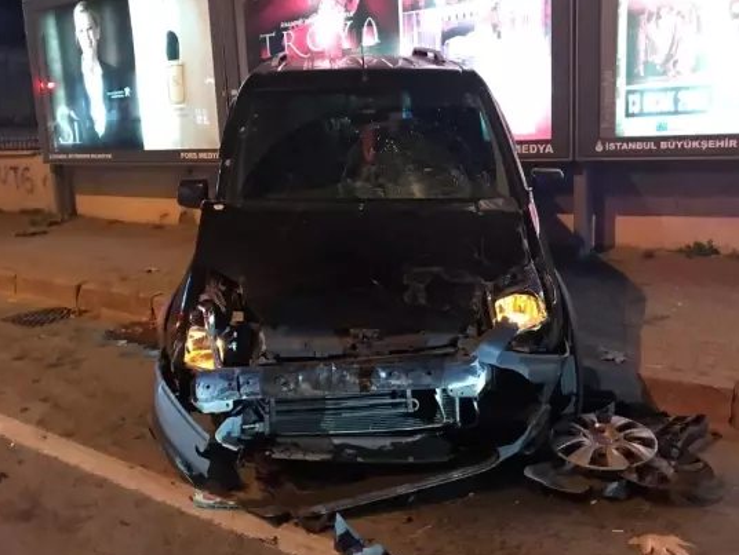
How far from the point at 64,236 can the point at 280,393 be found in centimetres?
830

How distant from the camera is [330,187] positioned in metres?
4.83

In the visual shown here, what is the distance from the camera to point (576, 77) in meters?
7.18

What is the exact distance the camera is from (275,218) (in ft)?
14.9

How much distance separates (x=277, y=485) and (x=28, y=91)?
25139 mm

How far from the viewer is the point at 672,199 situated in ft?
24.9

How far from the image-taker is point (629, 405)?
15.4 ft

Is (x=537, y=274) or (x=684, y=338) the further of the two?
(x=684, y=338)

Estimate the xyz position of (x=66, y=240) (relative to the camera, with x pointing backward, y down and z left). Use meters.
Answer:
(-10.52, -0.49, 3.96)

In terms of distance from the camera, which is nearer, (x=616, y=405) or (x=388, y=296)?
(x=388, y=296)

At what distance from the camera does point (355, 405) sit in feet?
12.0

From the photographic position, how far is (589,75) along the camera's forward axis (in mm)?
7120

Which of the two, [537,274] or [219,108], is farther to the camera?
[219,108]

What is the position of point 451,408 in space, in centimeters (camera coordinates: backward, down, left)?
(-370, 59, -37)

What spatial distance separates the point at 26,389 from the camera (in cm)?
571

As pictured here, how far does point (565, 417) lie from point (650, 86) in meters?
3.89

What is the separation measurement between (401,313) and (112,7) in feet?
27.4

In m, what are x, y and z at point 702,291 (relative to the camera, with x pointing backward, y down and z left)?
(-6.47, 0.11, -2.62)

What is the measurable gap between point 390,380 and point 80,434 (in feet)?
7.66

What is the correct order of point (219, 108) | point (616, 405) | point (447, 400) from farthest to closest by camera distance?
1. point (219, 108)
2. point (616, 405)
3. point (447, 400)

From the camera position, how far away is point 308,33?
28.7 ft

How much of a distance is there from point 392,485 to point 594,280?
3.79 m

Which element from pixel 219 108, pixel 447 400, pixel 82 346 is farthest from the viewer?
pixel 219 108
